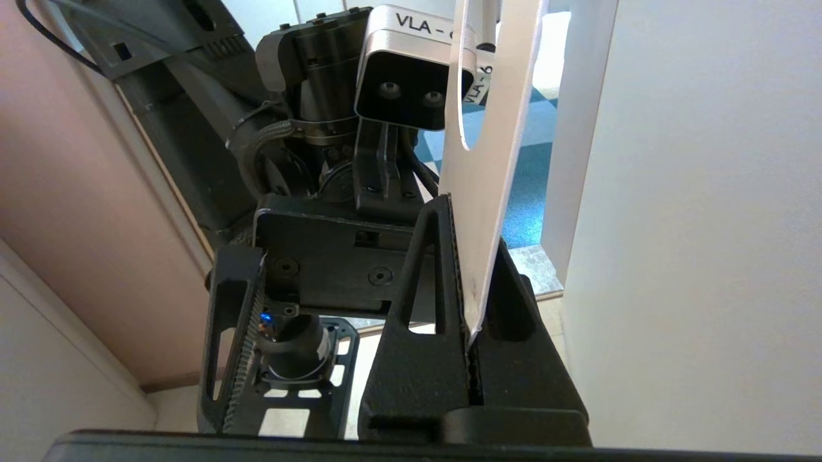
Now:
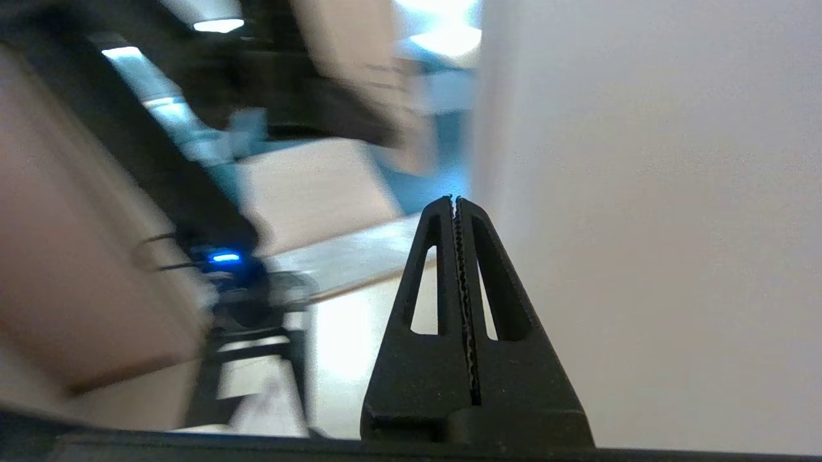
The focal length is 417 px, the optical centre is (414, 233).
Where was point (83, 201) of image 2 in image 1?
[163, 225]
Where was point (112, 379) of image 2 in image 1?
[179, 384]
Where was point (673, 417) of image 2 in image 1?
out of view
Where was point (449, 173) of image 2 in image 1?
[523, 209]
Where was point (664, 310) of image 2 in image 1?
[763, 437]
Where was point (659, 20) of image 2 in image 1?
[774, 83]
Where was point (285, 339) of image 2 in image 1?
[324, 394]
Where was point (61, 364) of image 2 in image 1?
[137, 365]
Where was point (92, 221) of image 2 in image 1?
[170, 243]
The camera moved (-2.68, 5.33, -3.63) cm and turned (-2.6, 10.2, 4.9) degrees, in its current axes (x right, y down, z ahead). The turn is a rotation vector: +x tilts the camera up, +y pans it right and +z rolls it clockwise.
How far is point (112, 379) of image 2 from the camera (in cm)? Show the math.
Match in image 1: (179, 384)
Lens distortion: small
Without the rotation = (179, 384) rotated by (2.6, -10.2, -4.9) degrees = (90, 405)
Shift in y = 405 - 379 = 26 px
Pixels from centre = 405 - 233 = 172 px
Depth = (focal length * move down - pixels from centre * move ahead) / shift = (417 * 5.33 - 172 * (-3.63)) / 26 = (2222.61 - (-624.36)) / 26 = 2846.97 / 26 = 109.5 cm
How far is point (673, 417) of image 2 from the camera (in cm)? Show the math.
Match in image 1: out of view, so can't triangulate
Depth ~ 46.9 cm
